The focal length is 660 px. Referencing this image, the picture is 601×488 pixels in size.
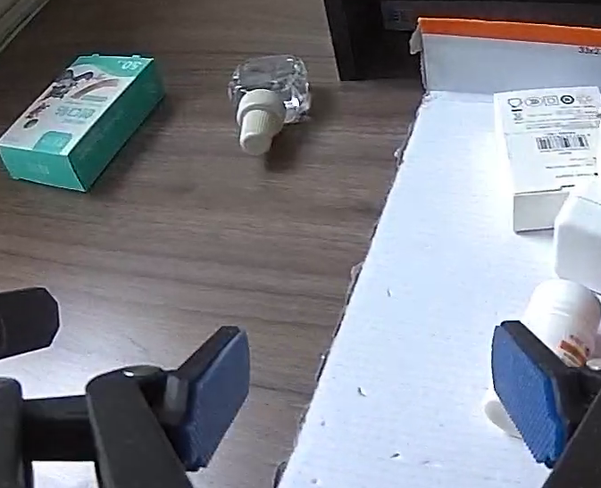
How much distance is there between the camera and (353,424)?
0.26 metres

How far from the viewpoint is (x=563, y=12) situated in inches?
13.19

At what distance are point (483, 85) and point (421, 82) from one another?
0.04m

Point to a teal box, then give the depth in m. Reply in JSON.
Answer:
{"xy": [79, 120], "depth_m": 0.396}

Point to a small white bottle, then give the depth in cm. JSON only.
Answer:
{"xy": [561, 320], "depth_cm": 23.1}

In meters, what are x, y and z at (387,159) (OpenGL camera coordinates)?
(0.047, 0.046, -0.362)

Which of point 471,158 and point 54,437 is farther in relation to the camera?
point 471,158

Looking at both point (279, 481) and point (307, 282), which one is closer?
point (279, 481)

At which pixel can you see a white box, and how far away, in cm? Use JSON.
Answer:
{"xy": [546, 158], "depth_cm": 29.4}

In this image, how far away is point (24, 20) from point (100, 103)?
0.913ft

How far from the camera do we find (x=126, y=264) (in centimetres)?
34.9

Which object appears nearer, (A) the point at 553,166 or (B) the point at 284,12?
(A) the point at 553,166

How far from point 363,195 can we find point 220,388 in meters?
0.24

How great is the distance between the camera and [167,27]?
1.734ft

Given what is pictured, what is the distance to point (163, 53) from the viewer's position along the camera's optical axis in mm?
497

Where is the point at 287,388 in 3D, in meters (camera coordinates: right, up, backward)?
(-0.006, -0.061, -0.278)

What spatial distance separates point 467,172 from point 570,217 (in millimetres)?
92

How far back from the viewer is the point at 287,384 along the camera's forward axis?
0.28 metres

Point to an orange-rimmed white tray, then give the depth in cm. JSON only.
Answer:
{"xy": [418, 268], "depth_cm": 30.4}

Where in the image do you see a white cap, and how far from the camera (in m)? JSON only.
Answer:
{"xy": [265, 101], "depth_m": 0.375}

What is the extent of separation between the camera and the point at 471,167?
340 mm

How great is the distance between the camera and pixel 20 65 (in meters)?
0.54
